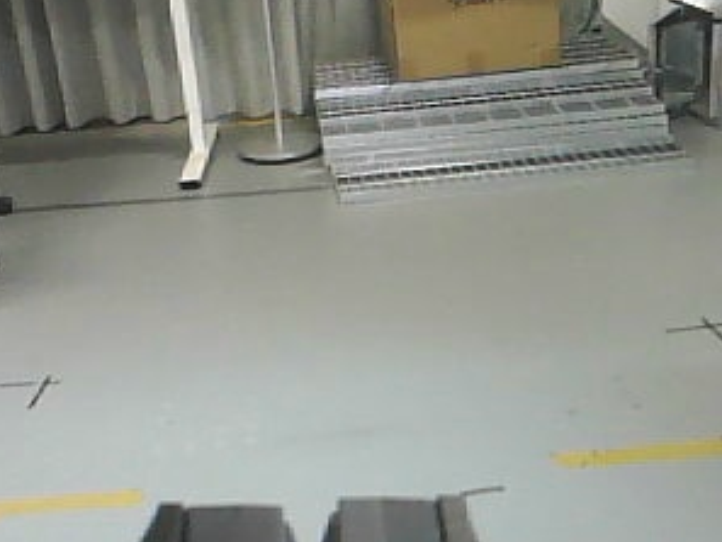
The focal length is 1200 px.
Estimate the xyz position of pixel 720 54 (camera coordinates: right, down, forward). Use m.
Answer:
(1.048, -0.633, 3.574)

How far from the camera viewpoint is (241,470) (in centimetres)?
197.6

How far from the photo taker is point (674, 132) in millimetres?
3591

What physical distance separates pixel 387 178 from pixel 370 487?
1.625 meters

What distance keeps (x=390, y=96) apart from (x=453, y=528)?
137.55 inches

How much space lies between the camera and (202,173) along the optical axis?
140.35 inches

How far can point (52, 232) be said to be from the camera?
322.9cm

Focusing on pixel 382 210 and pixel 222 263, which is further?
pixel 382 210

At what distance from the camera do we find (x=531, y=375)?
7.291ft

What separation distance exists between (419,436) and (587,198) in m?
1.290

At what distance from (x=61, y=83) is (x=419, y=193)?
1.519 m

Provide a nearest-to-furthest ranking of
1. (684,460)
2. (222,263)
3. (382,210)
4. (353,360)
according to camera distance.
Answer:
(684,460) → (353,360) → (222,263) → (382,210)

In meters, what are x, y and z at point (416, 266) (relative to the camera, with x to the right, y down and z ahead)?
(0.130, -0.012, 2.786)

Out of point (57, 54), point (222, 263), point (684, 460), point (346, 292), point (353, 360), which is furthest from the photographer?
point (57, 54)

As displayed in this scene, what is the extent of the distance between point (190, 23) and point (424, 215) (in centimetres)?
104.4

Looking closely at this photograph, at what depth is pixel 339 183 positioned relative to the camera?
11.136ft

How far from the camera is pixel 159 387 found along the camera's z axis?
2.288 meters

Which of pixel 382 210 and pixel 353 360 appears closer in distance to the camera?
pixel 353 360

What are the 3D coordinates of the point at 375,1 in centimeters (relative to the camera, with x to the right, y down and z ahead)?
(4.9, -92.9, 414.0)

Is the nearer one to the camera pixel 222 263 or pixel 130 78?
pixel 222 263

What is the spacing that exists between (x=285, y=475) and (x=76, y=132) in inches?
101.31

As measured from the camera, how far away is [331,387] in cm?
223.6

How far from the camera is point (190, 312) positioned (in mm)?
2620
